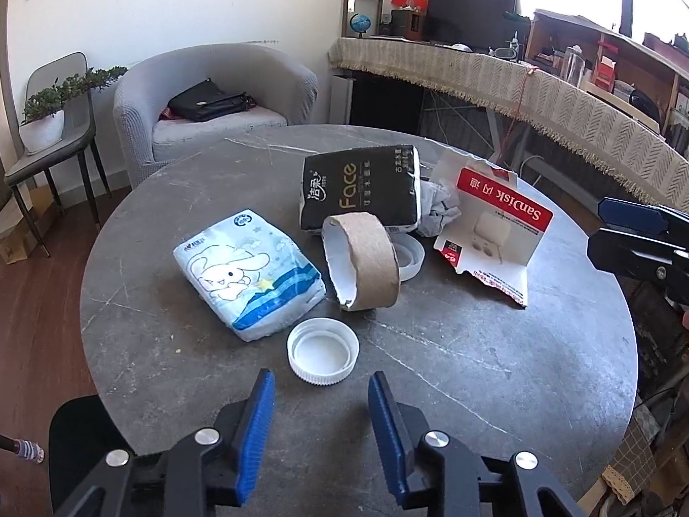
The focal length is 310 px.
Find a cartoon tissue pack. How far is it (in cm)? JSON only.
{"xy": [250, 276], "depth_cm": 15.3}
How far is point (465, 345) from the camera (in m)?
0.149
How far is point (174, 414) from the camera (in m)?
0.116
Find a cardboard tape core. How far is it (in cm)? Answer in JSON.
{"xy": [361, 262], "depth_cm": 13.4}
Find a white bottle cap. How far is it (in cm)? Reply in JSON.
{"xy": [323, 351], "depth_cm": 14.2}
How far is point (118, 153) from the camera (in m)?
1.217
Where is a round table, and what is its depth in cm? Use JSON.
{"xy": [475, 370], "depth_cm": 13.9}
